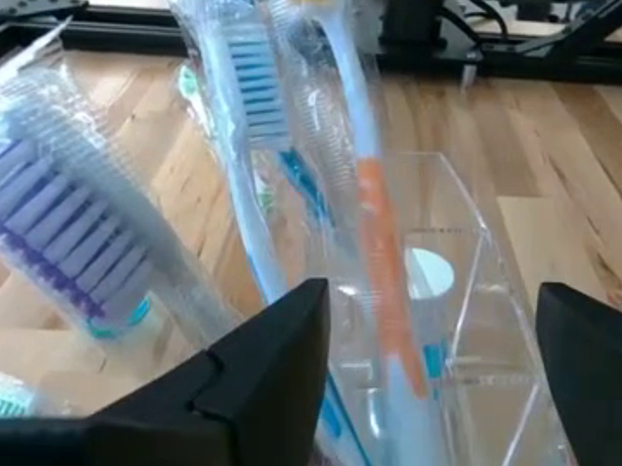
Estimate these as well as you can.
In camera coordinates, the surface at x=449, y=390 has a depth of 0.24 m.
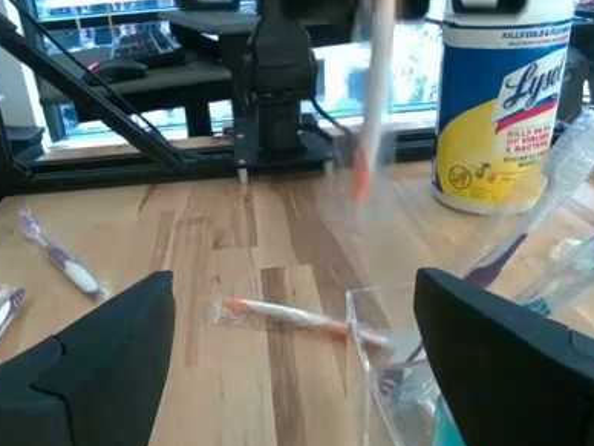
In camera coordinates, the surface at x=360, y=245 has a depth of 0.47 m.
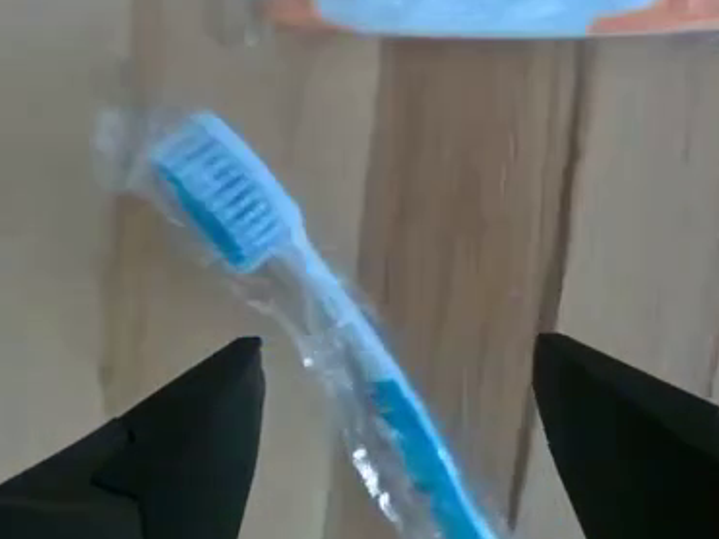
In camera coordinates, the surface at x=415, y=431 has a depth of 0.13 m.
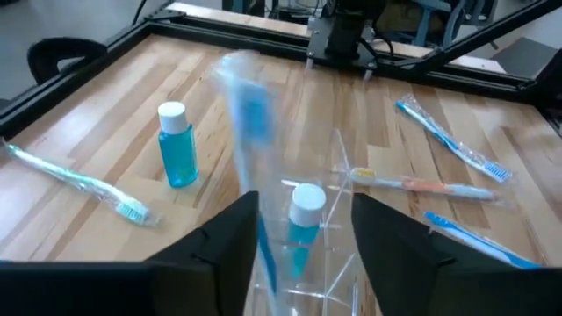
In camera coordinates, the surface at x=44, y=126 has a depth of 0.34 m.
